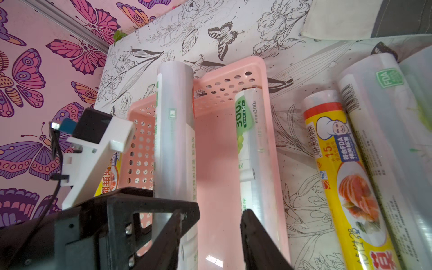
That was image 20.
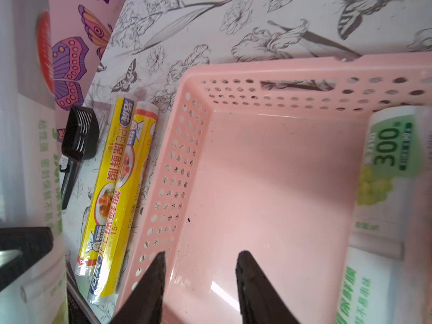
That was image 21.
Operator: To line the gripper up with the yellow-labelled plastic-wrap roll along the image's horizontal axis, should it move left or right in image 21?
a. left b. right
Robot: a
